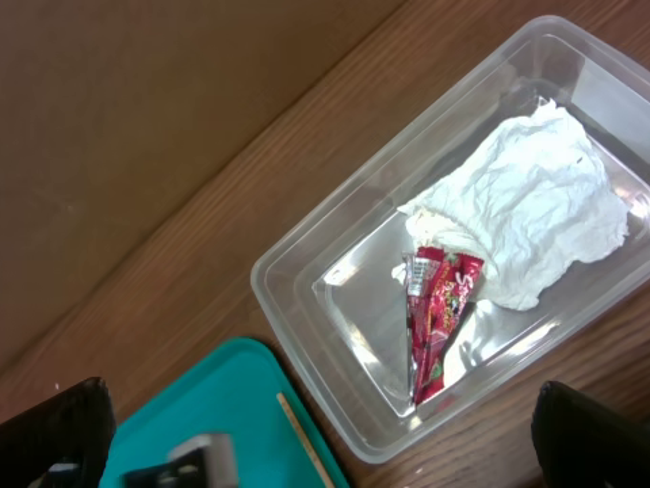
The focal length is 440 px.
[request] Tell me whether point (x=167, y=275) is closer to the camera than point (x=459, y=334). Write 1 for yes and 0 for no.
[reply] 0
[request] how far away is point (x=482, y=109) from the camera in this shot
(Unit: centimetres)
[reply] Point (x=482, y=109) appears at a camera distance of 41.5 centimeters.
[request] What's the camera's distance to point (x=614, y=166)? (Unit: centimetres)
[reply] The range from the camera to point (x=614, y=166) is 37.2 centimeters.
[request] I'd like to know the distance between point (x=167, y=275) and point (x=23, y=212). (Unit: centimetres)
[reply] distance from point (x=167, y=275) to point (x=23, y=212) is roughly 17.1 centimeters
[request] Determine the distance from point (x=299, y=354) to point (x=526, y=302). (Unit: centimetres)
[reply] The distance separating point (x=299, y=354) and point (x=526, y=302) is roughly 19.4 centimeters.
[request] Identify the one closer to the camera: point (x=299, y=354) or point (x=23, y=212).
[reply] Of point (x=299, y=354) and point (x=23, y=212), the one in front from the camera's view is point (x=299, y=354).
[request] What distance is point (x=526, y=302) from the camera at? (Unit: centimetres)
[reply] Looking through the camera, point (x=526, y=302) is about 37.0 centimeters away.
[request] How distant is point (x=614, y=166) from point (x=459, y=334)? (Unit: centimetres)
[reply] The segment joining point (x=459, y=334) and point (x=614, y=166) has a length of 19.5 centimeters.
